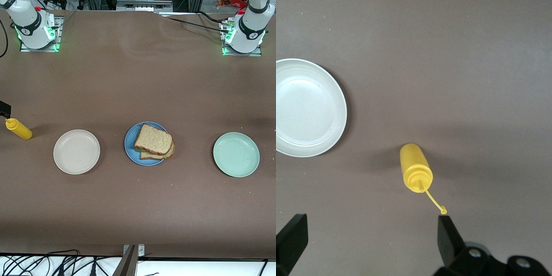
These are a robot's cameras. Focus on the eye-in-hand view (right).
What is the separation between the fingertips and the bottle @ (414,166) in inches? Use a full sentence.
The Euclidean distance from the gripper fingertips to the bottle @ (414,166) is 7.9 in.
